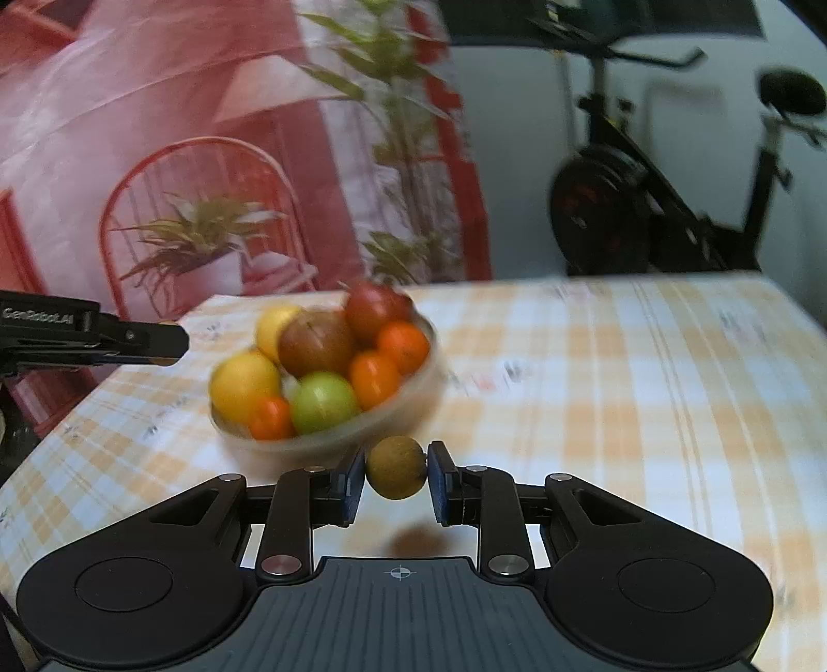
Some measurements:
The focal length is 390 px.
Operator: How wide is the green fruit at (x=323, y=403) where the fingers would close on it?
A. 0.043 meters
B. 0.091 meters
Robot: A
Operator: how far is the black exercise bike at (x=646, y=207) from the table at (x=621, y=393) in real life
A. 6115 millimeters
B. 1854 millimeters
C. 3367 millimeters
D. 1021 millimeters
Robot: D
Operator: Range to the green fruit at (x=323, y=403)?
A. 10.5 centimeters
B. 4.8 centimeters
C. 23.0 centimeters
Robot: C
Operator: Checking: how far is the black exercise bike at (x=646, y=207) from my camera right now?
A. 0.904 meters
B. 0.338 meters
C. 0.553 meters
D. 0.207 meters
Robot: A
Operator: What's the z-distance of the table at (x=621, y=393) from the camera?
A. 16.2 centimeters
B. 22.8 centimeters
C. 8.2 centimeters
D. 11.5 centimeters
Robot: B
